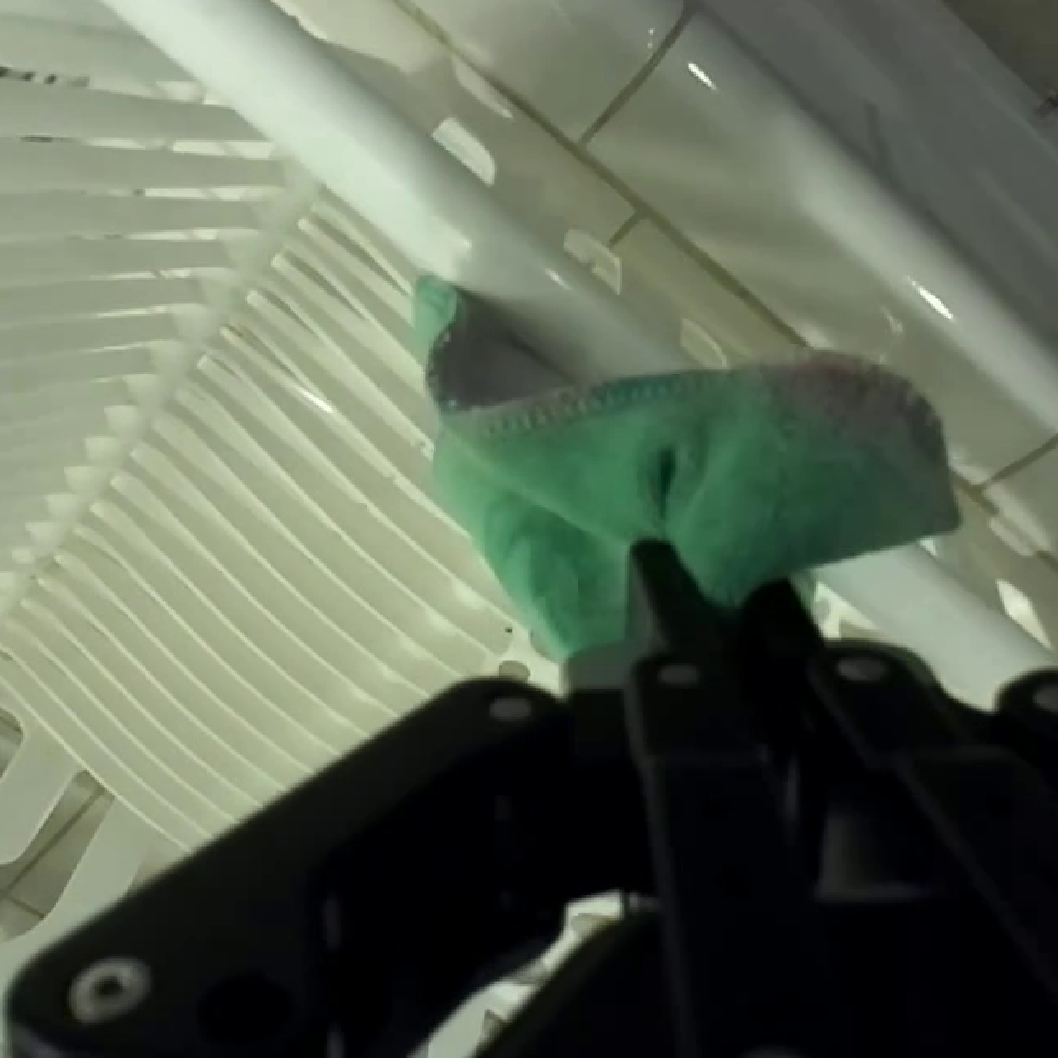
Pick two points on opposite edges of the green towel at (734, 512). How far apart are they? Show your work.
Physical span ~ 6.9 cm
Edge pixels: (433, 456), (898, 544)
Span in pixels = sqrt((898 - 433)**2 + (544 - 456)**2) = 473 px
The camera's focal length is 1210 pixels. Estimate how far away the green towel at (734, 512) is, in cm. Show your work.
Depth = focal length * physical span / span in pixels = 1210 * 6.9 / 473 = 17.7 cm
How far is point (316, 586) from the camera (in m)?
0.393
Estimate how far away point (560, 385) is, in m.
0.222
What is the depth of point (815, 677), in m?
0.128
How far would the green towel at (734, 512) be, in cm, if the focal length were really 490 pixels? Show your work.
Depth = focal length * physical span / span in pixels = 490 * 6.9 / 473 = 7.1 cm
